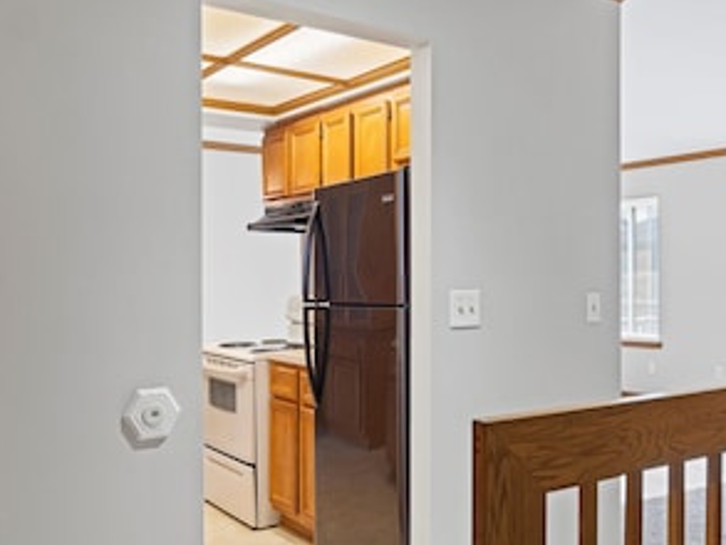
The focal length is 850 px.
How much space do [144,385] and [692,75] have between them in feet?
12.0

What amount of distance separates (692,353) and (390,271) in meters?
5.52

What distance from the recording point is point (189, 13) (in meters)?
2.38

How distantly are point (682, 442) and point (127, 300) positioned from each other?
4.65ft

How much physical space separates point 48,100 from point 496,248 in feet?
4.83

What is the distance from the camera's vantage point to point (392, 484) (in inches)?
119

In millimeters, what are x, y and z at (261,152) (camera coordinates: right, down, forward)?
(-615, -763, 5575)

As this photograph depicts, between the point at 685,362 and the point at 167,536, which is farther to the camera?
the point at 685,362

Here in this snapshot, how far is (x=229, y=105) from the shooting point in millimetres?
4709

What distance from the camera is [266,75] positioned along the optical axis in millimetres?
4147

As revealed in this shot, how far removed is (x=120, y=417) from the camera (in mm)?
2265

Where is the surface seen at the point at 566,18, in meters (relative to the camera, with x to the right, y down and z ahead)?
(0.77, -0.95, 3.12)

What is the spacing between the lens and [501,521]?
132 centimetres

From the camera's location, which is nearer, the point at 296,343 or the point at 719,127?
the point at 296,343

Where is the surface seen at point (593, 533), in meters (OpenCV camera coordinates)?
(0.39, 0.44, 1.40)

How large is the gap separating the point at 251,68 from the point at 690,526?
2954mm

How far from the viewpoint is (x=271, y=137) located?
16.6 ft

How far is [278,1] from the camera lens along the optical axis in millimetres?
2527

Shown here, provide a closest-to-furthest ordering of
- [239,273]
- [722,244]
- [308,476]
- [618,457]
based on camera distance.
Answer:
[618,457], [308,476], [239,273], [722,244]

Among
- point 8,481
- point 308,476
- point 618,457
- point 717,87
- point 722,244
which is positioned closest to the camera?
point 618,457

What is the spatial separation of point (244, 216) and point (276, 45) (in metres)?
2.43

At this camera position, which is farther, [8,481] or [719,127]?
[719,127]

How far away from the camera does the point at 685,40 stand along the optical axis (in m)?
3.97
